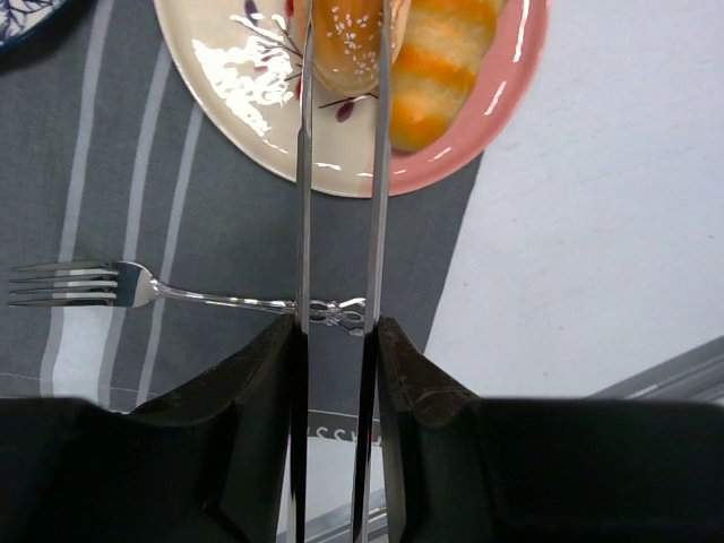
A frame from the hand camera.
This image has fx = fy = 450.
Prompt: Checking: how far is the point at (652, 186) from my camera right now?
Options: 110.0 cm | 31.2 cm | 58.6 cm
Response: 31.2 cm

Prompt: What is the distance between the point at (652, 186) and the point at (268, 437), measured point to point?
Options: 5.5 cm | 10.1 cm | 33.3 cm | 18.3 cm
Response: 33.3 cm

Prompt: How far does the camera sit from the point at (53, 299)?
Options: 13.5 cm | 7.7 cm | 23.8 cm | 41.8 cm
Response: 23.8 cm

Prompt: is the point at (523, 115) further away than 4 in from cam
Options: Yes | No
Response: Yes

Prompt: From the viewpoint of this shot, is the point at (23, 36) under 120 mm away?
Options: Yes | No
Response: No

